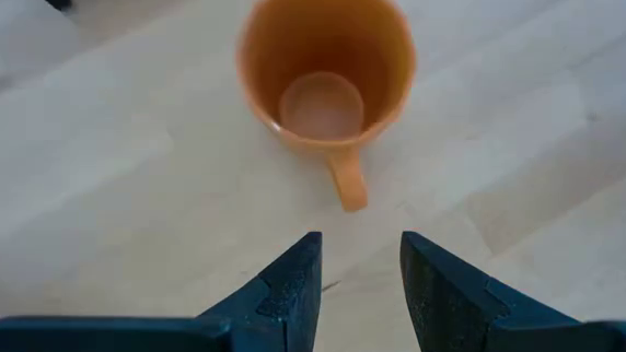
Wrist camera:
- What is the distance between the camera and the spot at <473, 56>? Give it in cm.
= 28.2
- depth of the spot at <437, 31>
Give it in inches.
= 11.2
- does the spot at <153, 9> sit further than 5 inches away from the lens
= yes
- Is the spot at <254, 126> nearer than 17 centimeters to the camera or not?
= no
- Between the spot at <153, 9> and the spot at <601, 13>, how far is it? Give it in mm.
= 367
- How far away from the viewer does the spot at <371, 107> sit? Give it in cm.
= 25.4
